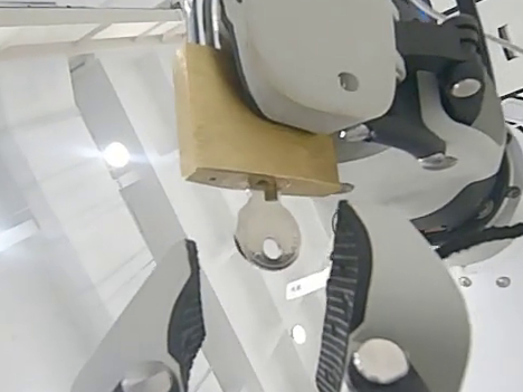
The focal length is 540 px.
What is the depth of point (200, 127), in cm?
12.2
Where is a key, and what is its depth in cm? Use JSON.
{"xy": [268, 236], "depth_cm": 13.1}
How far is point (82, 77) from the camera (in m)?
4.465
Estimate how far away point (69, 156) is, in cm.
412.9
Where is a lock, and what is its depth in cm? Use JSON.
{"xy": [246, 128], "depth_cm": 12.6}
